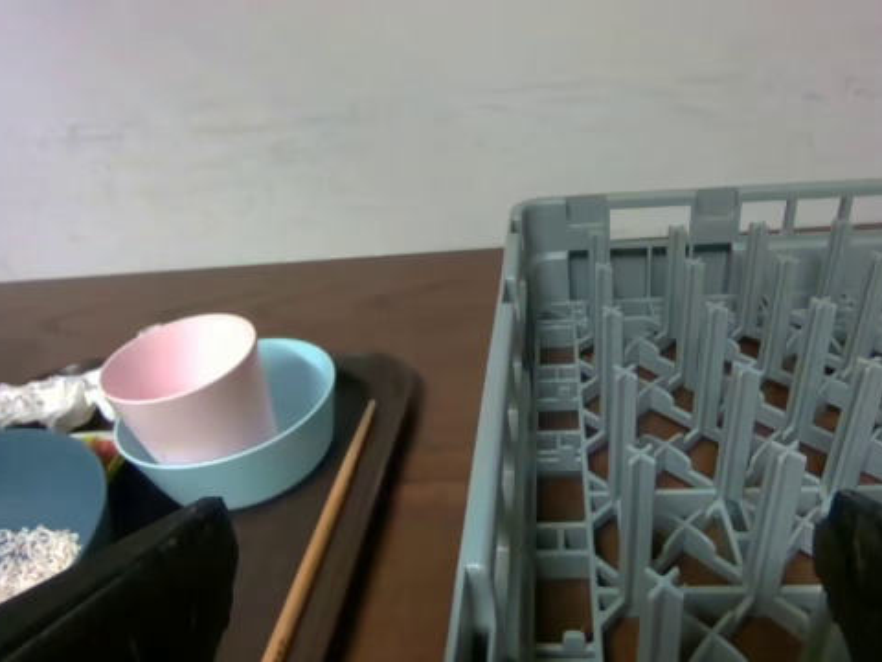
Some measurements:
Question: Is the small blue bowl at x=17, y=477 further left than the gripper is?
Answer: Yes

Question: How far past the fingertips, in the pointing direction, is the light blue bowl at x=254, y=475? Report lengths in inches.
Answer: 7.0 in

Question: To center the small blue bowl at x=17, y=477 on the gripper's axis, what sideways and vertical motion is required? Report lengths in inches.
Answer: Left by 10.7 in, down by 5.3 in

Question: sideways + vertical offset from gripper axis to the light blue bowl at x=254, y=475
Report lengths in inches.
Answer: Left by 5.4 in, down by 5.0 in

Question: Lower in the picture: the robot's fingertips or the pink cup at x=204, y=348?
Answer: The robot's fingertips

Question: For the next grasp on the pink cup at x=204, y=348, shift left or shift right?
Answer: Left

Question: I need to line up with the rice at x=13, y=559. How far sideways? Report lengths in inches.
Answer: Left by 10.1 in

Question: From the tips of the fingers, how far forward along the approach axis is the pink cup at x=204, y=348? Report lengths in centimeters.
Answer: 21.9 cm

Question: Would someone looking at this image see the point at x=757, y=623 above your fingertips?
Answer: No

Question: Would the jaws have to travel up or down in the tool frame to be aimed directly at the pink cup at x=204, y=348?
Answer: Down

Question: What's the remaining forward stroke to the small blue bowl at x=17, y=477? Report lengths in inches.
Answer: 7.2 in

